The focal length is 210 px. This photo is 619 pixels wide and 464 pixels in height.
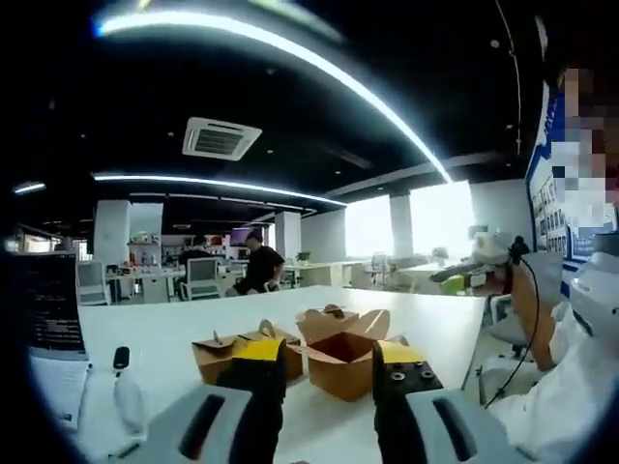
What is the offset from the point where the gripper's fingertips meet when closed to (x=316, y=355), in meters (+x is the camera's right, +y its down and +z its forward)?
(-0.010, 0.111, 0.157)

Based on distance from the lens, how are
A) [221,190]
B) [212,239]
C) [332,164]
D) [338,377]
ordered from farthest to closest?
[212,239]
[221,190]
[332,164]
[338,377]

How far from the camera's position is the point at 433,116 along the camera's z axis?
195.8 cm

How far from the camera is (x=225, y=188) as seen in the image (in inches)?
161.90

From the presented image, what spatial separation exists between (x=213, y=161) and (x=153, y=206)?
1.58 metres

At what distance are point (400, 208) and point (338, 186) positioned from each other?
61.53 inches

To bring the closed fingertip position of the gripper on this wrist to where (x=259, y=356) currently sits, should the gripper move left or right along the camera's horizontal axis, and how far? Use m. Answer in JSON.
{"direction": "left", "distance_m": 0.029}

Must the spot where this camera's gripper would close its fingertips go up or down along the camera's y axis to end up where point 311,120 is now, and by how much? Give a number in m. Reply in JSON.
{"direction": "up", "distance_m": 1.675}

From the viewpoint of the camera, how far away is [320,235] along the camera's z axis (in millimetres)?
5813

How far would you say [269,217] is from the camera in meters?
5.88

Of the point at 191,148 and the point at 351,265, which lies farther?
the point at 351,265

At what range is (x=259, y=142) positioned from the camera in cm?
253.1

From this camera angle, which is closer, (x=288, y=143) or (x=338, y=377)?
(x=338, y=377)

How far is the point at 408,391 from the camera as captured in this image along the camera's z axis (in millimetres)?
63

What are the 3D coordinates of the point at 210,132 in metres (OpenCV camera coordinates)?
(-1.314, -1.338, 1.789)

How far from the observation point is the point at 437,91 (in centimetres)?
147.6

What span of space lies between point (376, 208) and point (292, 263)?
2435mm

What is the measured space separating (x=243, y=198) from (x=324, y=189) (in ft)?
6.77

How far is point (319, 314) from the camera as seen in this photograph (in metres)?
0.37

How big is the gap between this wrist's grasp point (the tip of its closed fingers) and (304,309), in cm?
75.4

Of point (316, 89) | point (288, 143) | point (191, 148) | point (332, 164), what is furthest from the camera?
point (332, 164)

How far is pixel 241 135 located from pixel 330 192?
315.4 centimetres

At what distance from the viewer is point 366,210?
5078 millimetres

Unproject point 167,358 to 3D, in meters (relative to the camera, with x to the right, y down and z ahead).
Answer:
(-0.373, 0.258, 0.323)

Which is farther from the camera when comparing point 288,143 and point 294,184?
point 294,184

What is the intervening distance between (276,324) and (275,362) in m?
0.63

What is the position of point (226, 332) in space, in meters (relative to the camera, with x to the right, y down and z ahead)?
(-0.310, 0.263, 0.556)
